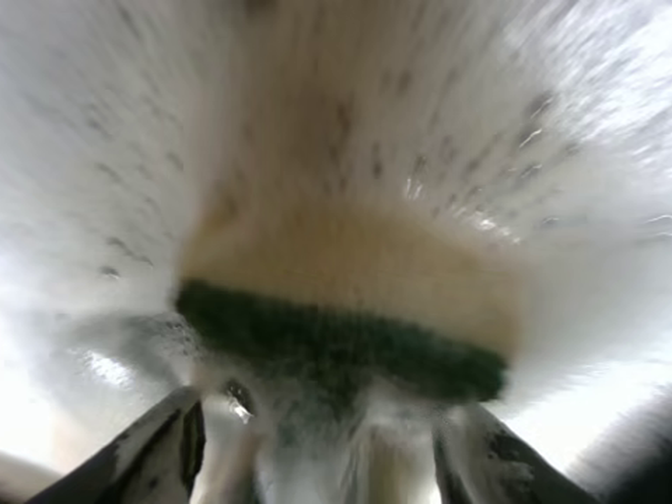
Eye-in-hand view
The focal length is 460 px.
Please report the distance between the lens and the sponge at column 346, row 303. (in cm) 8.3 centimeters.
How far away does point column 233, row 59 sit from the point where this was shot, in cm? 6.8 centimeters.
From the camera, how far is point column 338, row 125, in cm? 6.9 centimeters.
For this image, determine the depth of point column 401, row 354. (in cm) 8.8 centimeters.
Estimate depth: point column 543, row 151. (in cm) 6.8 centimeters.
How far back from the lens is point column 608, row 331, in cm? 8.4 centimeters.
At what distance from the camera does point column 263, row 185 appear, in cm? 7.5 centimeters.
